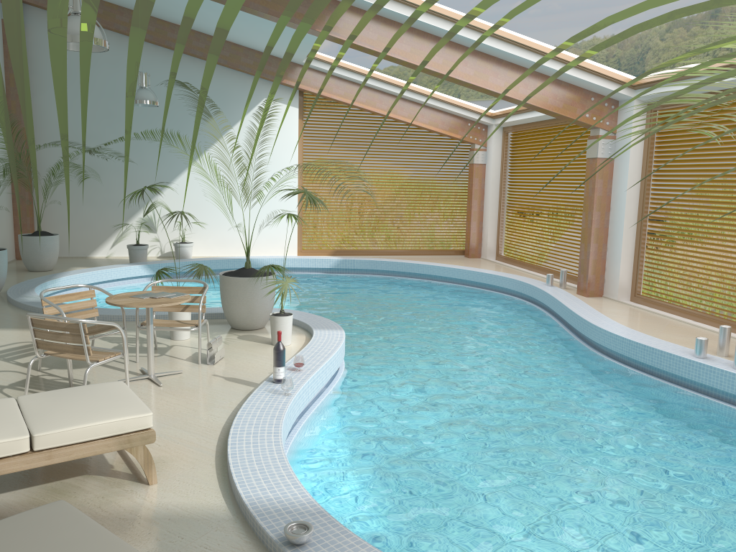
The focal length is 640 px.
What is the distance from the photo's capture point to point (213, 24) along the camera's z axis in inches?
473

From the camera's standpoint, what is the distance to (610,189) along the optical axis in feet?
32.7

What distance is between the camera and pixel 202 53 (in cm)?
1299

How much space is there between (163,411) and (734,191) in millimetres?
7394

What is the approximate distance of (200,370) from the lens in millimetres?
5867

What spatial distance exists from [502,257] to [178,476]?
11.5 meters

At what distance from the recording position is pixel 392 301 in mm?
10788

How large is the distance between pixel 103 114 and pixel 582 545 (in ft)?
41.0

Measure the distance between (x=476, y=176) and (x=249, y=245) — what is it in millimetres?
8426

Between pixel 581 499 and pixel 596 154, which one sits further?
pixel 596 154

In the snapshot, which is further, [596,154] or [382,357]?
[596,154]

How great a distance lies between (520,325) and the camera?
362 inches

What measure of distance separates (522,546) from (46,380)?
4139mm

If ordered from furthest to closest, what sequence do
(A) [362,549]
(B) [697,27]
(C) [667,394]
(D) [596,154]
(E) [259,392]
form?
(B) [697,27], (D) [596,154], (C) [667,394], (E) [259,392], (A) [362,549]

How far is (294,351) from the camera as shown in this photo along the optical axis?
259 inches

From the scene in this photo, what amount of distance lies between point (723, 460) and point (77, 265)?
1123cm

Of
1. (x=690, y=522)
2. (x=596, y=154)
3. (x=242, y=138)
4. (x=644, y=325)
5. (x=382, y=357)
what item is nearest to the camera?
(x=690, y=522)

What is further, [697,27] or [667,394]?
[697,27]

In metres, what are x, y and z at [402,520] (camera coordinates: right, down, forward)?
(0.21, 1.48, 3.85)

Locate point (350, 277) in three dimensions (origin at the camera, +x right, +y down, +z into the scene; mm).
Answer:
(-369, 23, 13354)

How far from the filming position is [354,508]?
398 centimetres

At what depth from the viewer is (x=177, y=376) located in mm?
5682

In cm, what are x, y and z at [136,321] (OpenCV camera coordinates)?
(-218, 43, 601)
